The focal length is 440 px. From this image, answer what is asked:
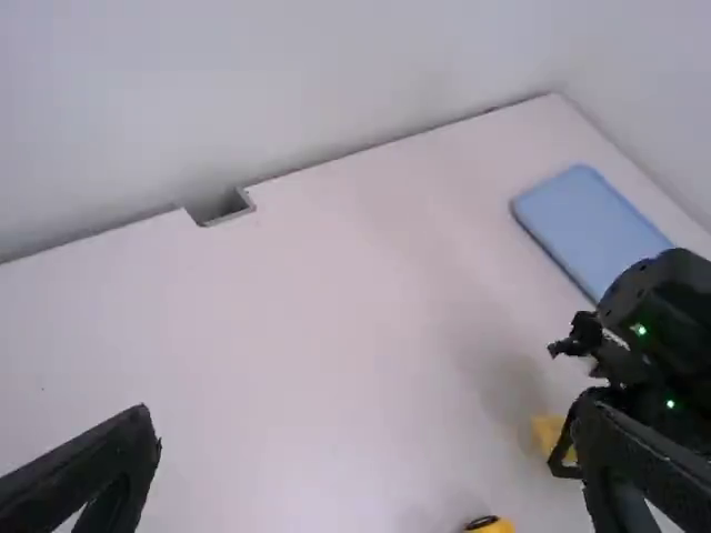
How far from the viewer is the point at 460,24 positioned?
20.74 inches

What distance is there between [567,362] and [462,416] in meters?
0.17

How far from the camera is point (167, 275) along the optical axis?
387mm

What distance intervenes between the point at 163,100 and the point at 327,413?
11.54 inches

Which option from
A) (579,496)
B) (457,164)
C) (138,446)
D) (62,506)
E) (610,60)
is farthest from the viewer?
(610,60)

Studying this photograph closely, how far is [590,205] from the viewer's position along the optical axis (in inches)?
28.02

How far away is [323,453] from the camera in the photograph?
0.35 m

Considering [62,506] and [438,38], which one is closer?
[62,506]

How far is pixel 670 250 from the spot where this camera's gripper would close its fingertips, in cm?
28.3

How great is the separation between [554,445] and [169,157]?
0.45m

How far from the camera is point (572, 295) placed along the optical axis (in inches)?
22.79

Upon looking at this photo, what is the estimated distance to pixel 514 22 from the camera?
60.3 cm

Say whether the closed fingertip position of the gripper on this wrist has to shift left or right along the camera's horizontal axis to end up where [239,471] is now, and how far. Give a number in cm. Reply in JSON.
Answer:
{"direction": "left", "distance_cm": 9.5}

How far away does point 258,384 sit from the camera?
36.4 centimetres

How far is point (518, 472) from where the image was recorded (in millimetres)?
409

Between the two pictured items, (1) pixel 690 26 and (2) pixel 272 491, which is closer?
(2) pixel 272 491

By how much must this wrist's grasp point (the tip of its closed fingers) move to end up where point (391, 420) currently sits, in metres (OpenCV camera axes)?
(0.023, 0.100, 0.296)

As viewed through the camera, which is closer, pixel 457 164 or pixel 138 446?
pixel 138 446

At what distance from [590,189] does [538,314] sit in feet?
1.09

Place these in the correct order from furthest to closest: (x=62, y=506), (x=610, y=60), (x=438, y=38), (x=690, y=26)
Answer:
(x=610, y=60), (x=690, y=26), (x=438, y=38), (x=62, y=506)

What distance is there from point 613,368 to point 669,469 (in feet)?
1.08

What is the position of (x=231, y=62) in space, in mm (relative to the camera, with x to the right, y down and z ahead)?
(-112, -175, 362)

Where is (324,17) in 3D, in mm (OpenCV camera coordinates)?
(-36, -228, 386)

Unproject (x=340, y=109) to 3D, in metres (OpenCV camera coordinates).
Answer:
(-0.029, -0.190, 0.509)

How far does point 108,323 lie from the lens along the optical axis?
34.7cm

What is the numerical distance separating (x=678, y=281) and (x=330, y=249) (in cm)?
31.2

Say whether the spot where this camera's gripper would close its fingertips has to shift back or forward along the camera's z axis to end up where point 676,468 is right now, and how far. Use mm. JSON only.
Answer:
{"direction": "back", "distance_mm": 29}
